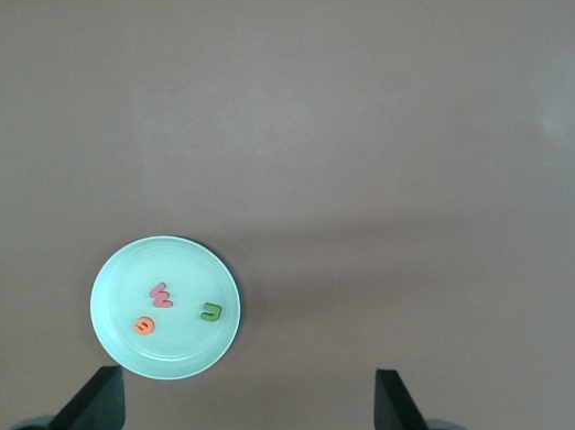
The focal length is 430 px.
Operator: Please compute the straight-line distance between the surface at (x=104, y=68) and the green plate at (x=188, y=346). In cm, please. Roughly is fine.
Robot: I'd say 39 centimeters.
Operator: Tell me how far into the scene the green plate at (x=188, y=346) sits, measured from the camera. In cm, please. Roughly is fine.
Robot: I'd say 59 centimeters.
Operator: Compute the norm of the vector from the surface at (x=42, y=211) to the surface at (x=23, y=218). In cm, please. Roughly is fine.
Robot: ~3 centimeters
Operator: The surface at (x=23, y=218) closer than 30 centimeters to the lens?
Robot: Nope
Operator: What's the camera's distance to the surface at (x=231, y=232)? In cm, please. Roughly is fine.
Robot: Close to 58 centimeters.
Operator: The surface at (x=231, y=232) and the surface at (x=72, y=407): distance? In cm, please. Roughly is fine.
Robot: My estimate is 46 centimeters.
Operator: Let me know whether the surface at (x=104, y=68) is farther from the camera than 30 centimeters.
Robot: Yep
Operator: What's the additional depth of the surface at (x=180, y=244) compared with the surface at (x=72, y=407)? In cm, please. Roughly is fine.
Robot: It's 45 centimeters farther away.
